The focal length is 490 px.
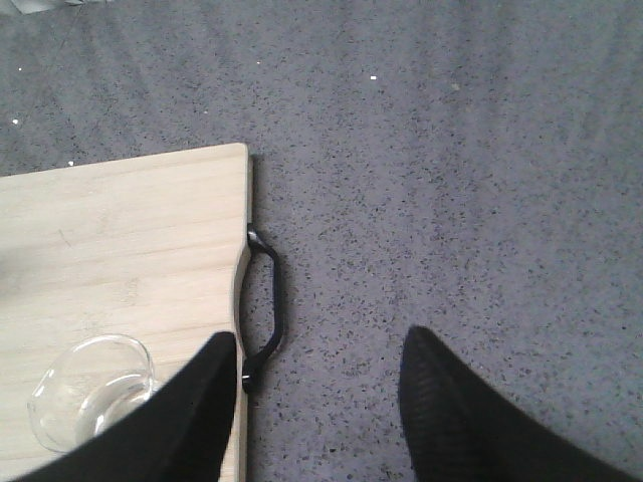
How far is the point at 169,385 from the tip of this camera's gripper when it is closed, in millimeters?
41

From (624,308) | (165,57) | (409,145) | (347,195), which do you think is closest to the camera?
(624,308)

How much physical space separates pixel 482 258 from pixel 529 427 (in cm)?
24.6

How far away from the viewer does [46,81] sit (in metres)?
0.511

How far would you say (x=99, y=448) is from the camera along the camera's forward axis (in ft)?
0.226

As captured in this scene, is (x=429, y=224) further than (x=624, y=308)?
Yes

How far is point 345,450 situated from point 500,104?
0.296 meters

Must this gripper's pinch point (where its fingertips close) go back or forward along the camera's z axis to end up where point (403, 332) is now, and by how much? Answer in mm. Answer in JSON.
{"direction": "forward", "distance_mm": 167}

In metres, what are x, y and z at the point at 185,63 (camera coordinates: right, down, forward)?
(-0.142, -0.170, 0.504)

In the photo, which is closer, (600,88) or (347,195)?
(347,195)

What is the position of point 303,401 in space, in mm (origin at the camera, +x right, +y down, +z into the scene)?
(-11, 92, 266)

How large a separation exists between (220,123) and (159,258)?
163 millimetres

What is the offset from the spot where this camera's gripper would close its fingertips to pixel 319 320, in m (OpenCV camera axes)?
(-0.004, 0.023, 0.179)

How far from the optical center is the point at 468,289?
29.8 cm

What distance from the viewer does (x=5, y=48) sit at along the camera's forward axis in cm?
57.0

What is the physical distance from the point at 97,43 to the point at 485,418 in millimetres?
599

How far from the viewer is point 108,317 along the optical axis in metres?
0.293

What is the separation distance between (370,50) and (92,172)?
0.276 m

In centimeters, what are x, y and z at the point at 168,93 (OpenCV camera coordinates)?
(-14.9, -13.0, 47.2)

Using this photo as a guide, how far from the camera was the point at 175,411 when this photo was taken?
79 millimetres

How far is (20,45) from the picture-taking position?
57.1 centimetres

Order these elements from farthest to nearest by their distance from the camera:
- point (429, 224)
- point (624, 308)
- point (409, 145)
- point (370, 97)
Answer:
point (370, 97), point (409, 145), point (429, 224), point (624, 308)

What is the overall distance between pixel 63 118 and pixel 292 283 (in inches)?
11.90

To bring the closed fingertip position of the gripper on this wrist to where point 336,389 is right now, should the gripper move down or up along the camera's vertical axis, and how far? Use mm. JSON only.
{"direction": "down", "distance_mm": 54}

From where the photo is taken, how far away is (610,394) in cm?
25.0

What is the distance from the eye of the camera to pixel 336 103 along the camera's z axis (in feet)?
1.418

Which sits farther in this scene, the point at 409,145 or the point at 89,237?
the point at 409,145
